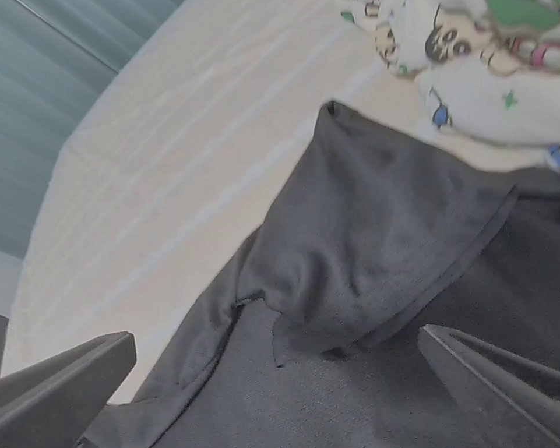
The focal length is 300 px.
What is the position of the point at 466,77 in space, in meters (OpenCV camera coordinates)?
(0.096, -0.071, 0.128)

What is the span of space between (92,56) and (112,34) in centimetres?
14.7

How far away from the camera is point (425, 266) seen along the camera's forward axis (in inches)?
5.40

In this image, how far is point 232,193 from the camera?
252 mm

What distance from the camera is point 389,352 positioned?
0.133 metres

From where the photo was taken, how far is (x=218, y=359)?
7.46 inches

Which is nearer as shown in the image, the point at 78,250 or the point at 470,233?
the point at 470,233

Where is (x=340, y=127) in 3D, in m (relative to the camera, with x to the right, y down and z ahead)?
(0.037, -0.058, 0.176)

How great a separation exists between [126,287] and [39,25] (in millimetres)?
1401

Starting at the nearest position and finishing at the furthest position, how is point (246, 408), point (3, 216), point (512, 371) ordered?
point (512, 371) → point (246, 408) → point (3, 216)

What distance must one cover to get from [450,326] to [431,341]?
0.042m

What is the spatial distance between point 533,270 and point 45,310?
638mm

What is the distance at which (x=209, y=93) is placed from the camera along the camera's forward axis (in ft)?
1.178

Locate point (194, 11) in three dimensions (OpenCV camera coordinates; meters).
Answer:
(-0.216, -0.535, 0.636)

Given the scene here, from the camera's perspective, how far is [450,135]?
0.154 metres

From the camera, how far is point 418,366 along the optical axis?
12.3cm

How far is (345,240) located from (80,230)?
1.583 feet

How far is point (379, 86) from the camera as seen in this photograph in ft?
0.656

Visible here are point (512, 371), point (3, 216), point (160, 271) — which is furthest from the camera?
point (3, 216)

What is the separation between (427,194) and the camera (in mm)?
142

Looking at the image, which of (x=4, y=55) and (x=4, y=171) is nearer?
(x=4, y=55)

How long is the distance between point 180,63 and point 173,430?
0.547 m

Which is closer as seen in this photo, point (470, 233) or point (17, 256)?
point (470, 233)
